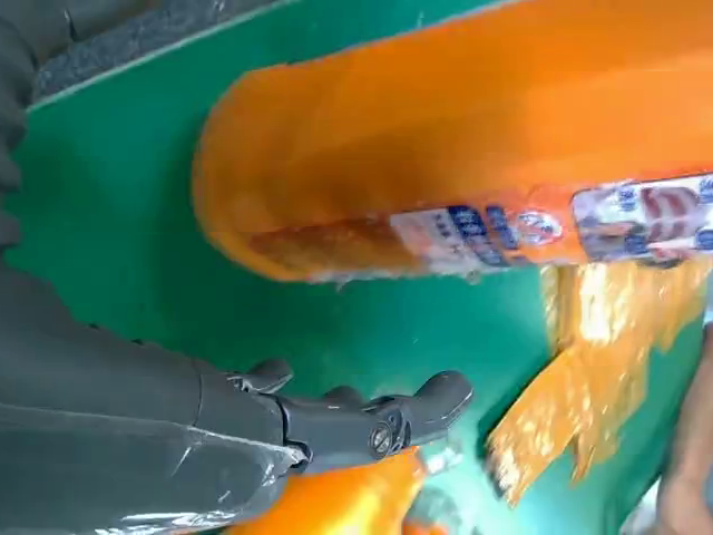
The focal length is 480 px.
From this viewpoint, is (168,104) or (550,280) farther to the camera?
(550,280)

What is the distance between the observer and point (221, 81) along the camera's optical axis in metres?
0.192

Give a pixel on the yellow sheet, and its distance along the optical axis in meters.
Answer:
[591, 369], 0.481 meters

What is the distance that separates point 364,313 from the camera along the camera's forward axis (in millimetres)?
279

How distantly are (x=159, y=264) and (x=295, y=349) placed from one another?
0.087 meters

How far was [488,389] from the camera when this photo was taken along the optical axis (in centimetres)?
38.5

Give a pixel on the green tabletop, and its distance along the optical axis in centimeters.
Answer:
(134, 256), 19.2 centimeters

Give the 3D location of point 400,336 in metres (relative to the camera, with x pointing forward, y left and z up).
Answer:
(0.303, -0.027, -0.043)

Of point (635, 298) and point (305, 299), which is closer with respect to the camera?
point (305, 299)

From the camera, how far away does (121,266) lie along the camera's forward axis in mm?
189

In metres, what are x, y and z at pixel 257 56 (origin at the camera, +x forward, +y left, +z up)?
(0.199, 0.041, 0.087)

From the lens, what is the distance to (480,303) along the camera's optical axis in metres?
0.345

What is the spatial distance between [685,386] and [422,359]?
2.091 feet

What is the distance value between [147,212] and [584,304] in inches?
15.12

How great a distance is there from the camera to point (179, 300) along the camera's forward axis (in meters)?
0.208

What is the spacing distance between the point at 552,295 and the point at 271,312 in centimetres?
26.1

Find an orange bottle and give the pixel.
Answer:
(501,146)

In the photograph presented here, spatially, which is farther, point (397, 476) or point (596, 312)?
point (596, 312)

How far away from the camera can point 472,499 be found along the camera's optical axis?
0.423 metres

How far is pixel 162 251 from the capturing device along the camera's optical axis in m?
0.197
